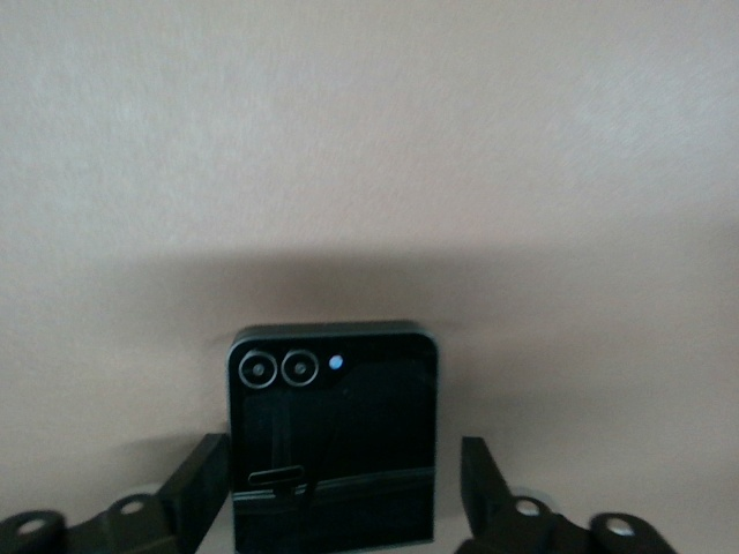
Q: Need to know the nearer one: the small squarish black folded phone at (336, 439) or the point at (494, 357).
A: small squarish black folded phone at (336, 439)
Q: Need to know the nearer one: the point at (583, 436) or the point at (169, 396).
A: point at (169, 396)
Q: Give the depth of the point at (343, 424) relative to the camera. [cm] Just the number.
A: 14.8
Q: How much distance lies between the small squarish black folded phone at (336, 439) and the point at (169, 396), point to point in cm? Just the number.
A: 5.9
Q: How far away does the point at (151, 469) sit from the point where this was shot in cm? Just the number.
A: 15.3
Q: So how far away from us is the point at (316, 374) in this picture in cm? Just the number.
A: 14.5
